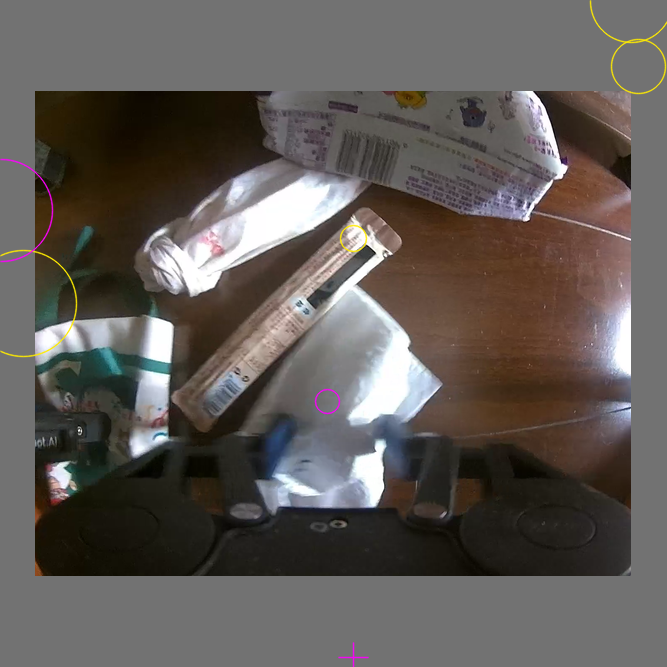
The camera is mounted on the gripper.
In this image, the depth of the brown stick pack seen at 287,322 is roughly 16.0cm.
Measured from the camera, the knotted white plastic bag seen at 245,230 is 13.9cm away.
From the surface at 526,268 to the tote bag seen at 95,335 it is 26.1cm.
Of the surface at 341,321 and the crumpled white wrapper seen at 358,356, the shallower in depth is the crumpled white wrapper seen at 358,356.
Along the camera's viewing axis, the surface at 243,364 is 15.9cm out.
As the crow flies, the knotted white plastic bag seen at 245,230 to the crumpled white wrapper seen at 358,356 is 7.9cm.
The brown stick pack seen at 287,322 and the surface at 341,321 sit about 2.9cm from each other.
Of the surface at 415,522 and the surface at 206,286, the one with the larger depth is the surface at 206,286.
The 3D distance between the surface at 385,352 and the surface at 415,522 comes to 8.5cm.
